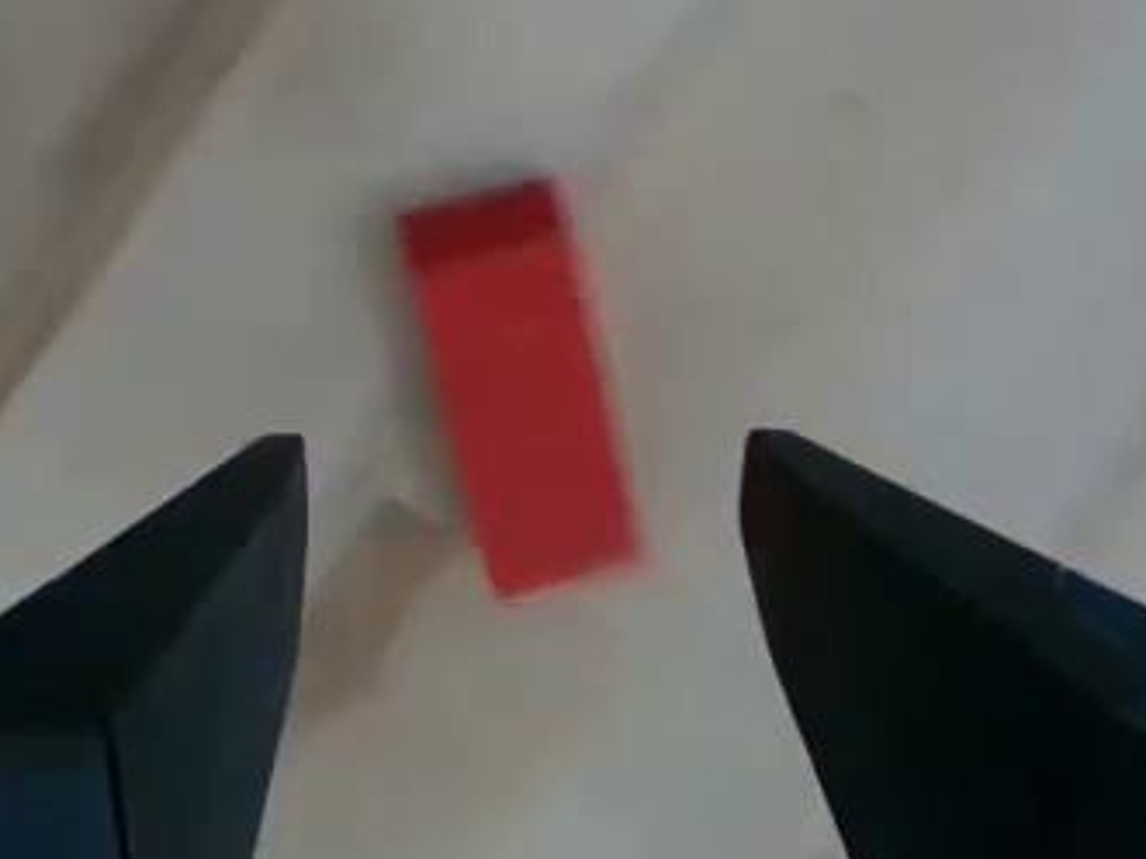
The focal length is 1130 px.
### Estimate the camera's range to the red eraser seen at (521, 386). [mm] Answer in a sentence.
Relative to the camera, the red eraser seen at (521, 386) sits at a depth of 138mm.

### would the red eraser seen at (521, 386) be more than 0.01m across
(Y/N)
Y

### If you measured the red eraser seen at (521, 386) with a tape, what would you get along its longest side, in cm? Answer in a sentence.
Measured along its longest side, the red eraser seen at (521, 386) is about 5.1cm.

